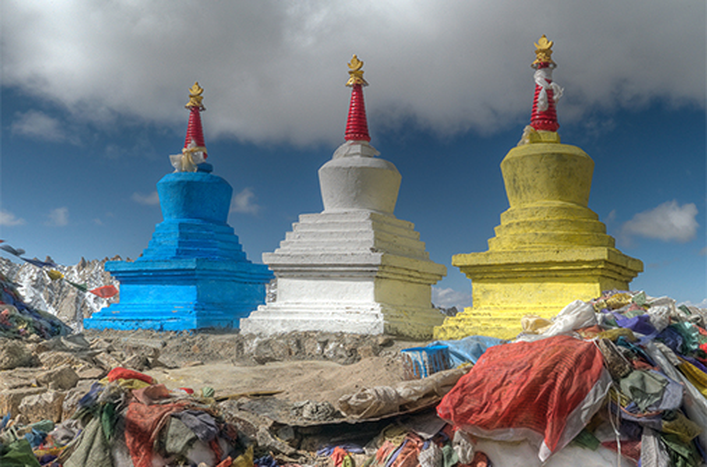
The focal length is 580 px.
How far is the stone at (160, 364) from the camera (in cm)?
760.5
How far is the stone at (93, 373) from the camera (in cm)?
655.5
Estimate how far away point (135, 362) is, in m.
7.32
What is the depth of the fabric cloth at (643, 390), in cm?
405.5
